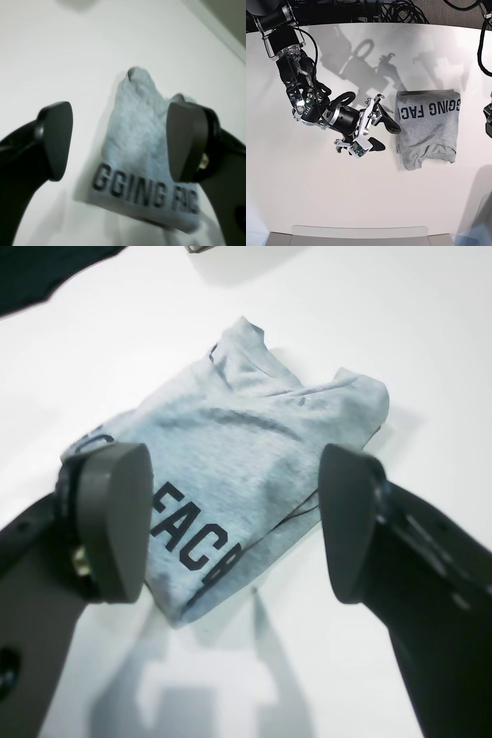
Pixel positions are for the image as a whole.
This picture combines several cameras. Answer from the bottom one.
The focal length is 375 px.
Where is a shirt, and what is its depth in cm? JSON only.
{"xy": [243, 440], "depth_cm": 25.5}
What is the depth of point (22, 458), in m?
0.34
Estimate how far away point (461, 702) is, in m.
0.06
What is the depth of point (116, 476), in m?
0.09
